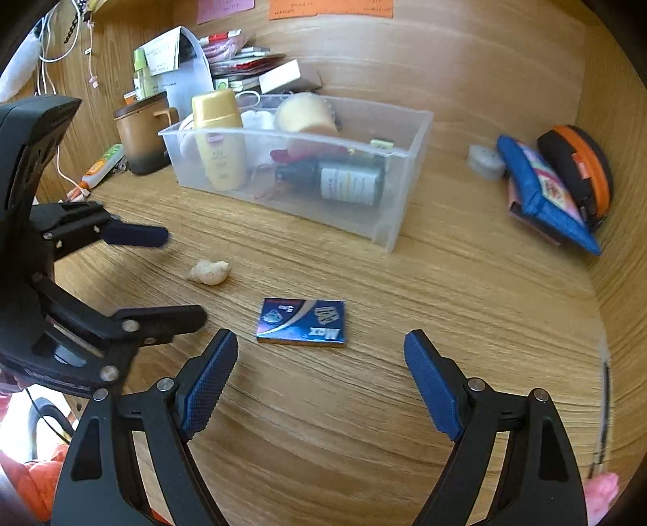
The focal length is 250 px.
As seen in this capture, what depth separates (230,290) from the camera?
156mm

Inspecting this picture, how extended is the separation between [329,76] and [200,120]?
266 mm

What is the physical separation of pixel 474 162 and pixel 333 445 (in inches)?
14.70

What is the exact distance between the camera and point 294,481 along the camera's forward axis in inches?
3.24

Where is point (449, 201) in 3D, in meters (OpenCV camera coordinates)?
(0.137, -0.072, 0.233)

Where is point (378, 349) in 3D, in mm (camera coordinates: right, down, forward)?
(32, 45, 130)

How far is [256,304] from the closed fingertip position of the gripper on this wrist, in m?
0.048

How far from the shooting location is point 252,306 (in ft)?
0.489

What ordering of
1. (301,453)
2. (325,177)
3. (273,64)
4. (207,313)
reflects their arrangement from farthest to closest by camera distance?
(273,64) → (325,177) → (207,313) → (301,453)

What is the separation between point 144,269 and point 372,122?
28.1cm

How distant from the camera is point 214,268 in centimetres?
14.9

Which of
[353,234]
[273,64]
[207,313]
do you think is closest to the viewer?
[207,313]

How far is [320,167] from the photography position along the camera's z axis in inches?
6.20

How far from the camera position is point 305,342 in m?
0.128

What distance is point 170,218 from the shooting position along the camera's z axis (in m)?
0.213

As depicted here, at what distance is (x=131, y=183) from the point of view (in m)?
0.278

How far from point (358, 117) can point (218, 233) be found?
20.8cm

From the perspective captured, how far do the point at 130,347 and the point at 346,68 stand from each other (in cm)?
43.5

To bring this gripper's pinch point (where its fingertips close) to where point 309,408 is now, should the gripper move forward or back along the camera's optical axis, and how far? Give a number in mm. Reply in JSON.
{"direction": "back", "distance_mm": 21}

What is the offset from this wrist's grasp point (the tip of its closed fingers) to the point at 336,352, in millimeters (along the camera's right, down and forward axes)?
(8, 9, 0)

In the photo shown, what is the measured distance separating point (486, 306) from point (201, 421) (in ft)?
0.586

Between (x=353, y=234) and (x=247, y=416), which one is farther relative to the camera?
(x=353, y=234)

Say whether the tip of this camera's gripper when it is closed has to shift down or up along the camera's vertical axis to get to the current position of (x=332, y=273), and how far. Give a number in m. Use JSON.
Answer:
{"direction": "up", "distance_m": 0.033}

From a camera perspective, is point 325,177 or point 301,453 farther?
point 325,177

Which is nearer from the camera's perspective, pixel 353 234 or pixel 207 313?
pixel 207 313

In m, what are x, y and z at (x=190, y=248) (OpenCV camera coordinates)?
(-0.106, -0.017, 0.184)

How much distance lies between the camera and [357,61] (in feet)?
0.943
